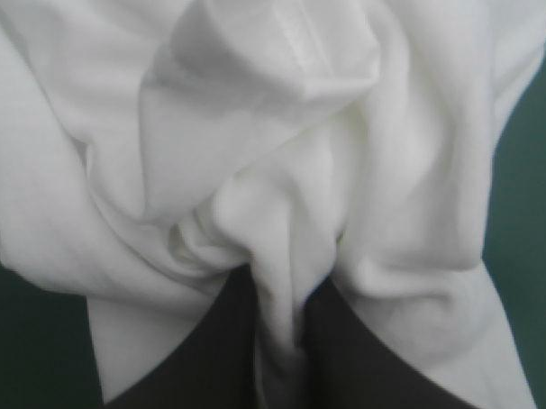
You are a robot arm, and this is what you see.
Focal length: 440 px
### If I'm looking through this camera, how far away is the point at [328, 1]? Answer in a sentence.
I'd say 10.2 centimetres.

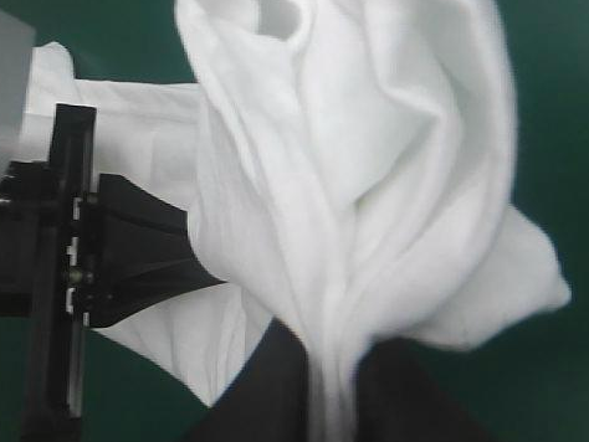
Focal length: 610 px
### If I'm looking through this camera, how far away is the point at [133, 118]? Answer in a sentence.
I'd say 34.1 centimetres.

